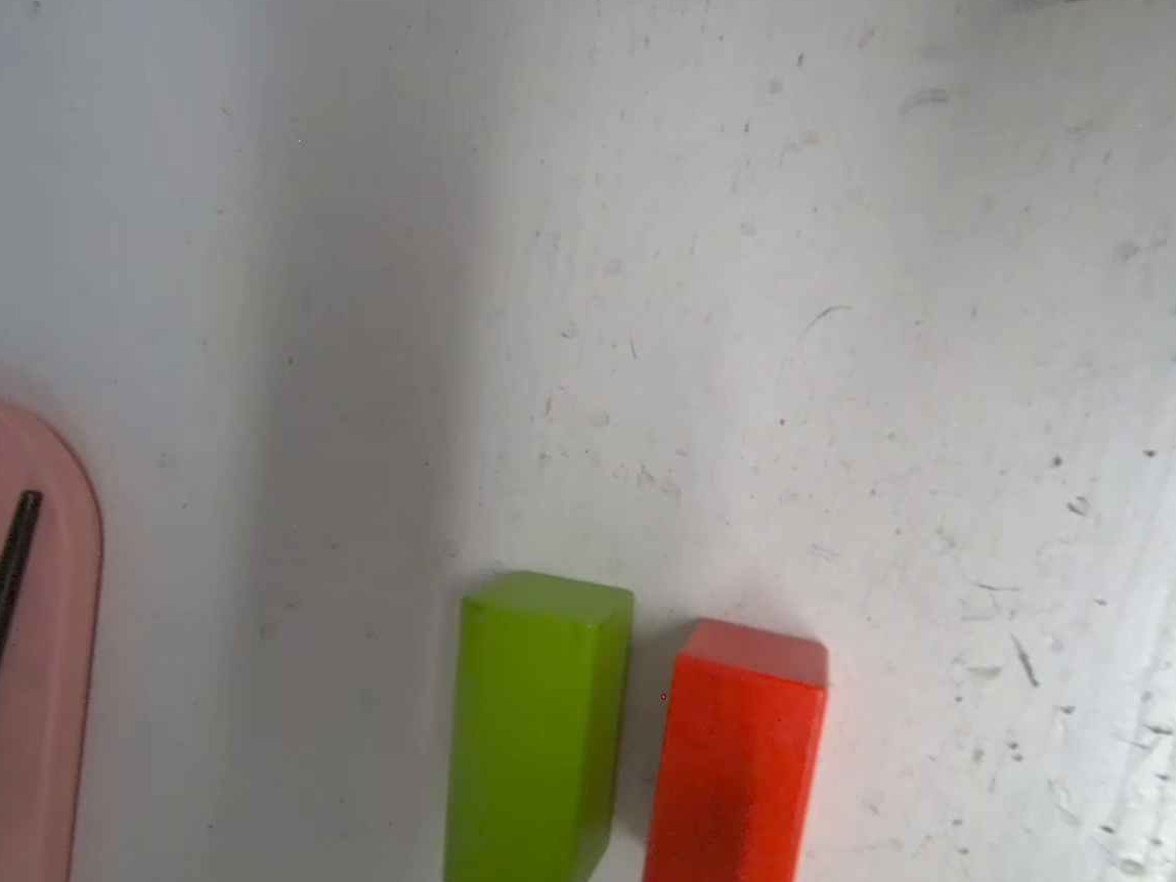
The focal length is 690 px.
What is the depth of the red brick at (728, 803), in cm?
13.0
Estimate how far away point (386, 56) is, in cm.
16.3
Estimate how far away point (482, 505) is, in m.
0.170
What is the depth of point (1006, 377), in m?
0.140
